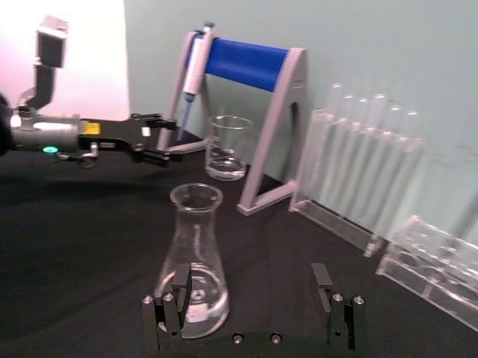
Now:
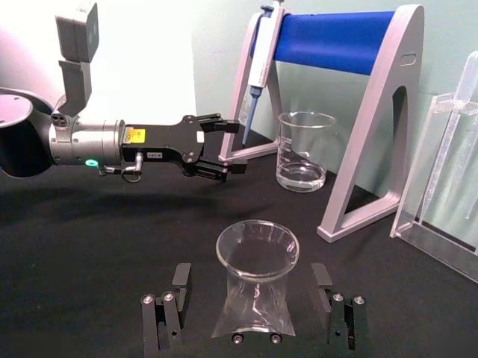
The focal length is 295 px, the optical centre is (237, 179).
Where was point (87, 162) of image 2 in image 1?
[45, 149]
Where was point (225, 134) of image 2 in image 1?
[165, 131]
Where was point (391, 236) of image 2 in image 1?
[290, 210]
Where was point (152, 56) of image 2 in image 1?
[86, 53]
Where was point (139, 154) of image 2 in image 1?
[94, 143]
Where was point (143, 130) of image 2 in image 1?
[97, 124]
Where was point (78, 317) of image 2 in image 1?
[45, 274]
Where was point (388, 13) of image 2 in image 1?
[284, 50]
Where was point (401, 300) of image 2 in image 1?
[292, 250]
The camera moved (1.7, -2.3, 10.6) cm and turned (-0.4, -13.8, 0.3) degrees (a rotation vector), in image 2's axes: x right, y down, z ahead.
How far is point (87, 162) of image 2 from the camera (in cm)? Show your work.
In image 1: (45, 149)
Lens distortion: small
Corrected for the turn = (45, 149) rotated by (0.4, 13.8, -0.3) degrees = (134, 151)
Shift in x = 134 - 87 = 47 px
Pixels from centre = 134 - 237 = -103 px
Depth = (focal length * move right - pixels from centre * move ahead) / shift = (295 * 1.7 - (-103) * 10.6) / 47 = (501.5 - (-1091.8)) / 47 = 1593.3 / 47 = 33.9 cm
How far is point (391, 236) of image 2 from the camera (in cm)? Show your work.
In image 1: (290, 210)
Lens distortion: small
Corrected for the turn = (290, 210) rotated by (0.4, 13.8, -0.3) degrees = (368, 210)
Shift in y = 210 - 236 = -26 px
Pixels from centre = 210 - 179 = 31 px
Depth = (focal length * move down - pixels from centre * move ahead) / shift = (295 * (-2.3) - 31 * 10.6) / (-26) = (-678.5 - 328.6) / (-26) = -1007.1 / (-26) = 38.7 cm
